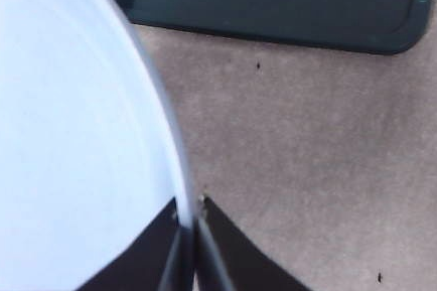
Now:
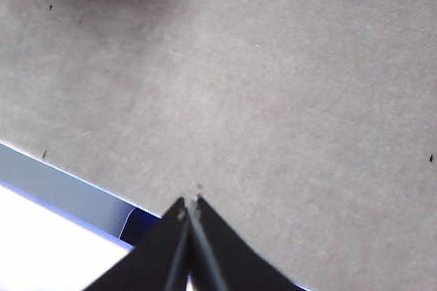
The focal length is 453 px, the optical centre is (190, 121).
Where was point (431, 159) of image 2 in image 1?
[379, 279]
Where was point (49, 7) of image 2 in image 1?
out of view
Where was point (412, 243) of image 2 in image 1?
out of view
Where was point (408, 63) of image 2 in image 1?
[335, 162]
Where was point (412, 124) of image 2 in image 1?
[350, 235]
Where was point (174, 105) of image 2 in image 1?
hidden
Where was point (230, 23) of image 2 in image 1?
hidden
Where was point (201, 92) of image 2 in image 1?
hidden
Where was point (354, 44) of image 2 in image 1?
[275, 144]
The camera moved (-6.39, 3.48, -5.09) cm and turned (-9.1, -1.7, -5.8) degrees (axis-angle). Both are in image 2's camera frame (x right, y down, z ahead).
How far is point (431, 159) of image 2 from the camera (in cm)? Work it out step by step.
Same point in image 1: (379, 279)
Lens distortion: small
With the camera's turn undone = (379, 279) rotated by (9.1, 1.7, 5.8) degrees = (373, 221)
Shift in y = 221 − 159 = 62 px
Pixels from centre = 221 − 121 = 100 px
Depth = (focal length × move down − pixels from centre × move ahead) / shift = (453 × 3.48 − 100 × (-5.09)) / 62 = (1576.44 − (-509)) / 62 = 2085.44 / 62 = 33.6 cm
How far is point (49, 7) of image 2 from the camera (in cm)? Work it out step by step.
Same point in image 1: out of view, so can't triangulate
Estimated depth ≈ 48.7 cm
